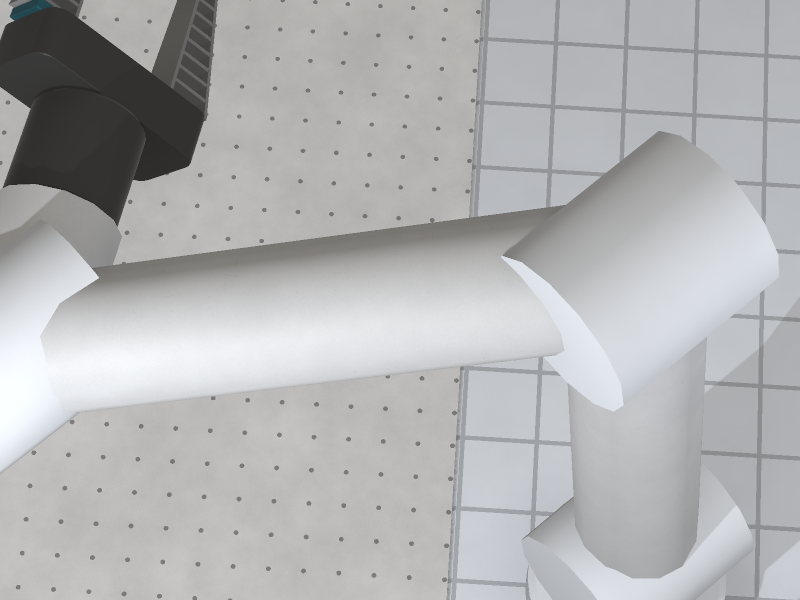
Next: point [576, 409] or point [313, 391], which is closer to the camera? Point [576, 409].
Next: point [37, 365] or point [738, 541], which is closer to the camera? Point [37, 365].
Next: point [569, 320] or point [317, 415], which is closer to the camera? Point [569, 320].
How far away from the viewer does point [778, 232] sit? About 168 cm.
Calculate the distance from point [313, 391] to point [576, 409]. About 99 cm.
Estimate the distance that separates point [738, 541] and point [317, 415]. About 84 cm.
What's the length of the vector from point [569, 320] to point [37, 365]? About 24 cm.
